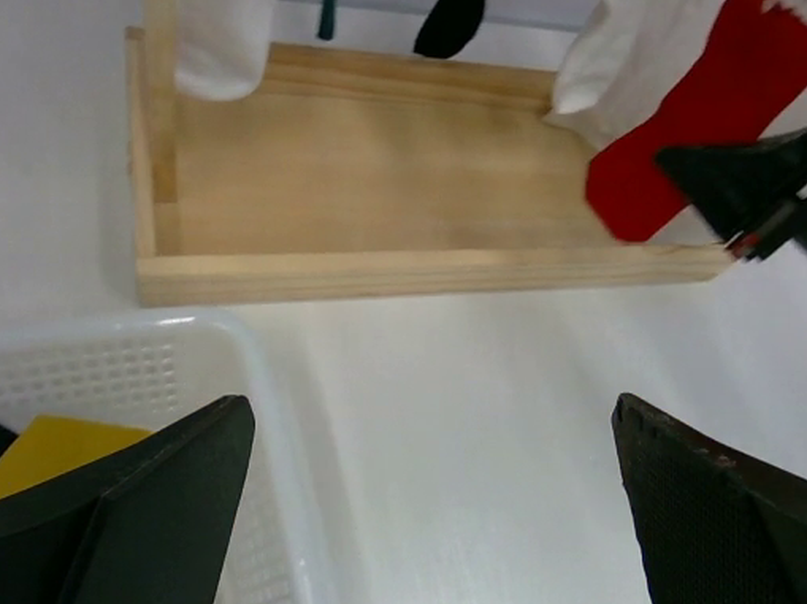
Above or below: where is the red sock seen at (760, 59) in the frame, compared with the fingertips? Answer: Above
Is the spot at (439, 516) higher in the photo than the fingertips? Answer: No
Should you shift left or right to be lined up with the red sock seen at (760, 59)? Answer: Right
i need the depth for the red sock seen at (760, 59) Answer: Approx. 369 millimeters
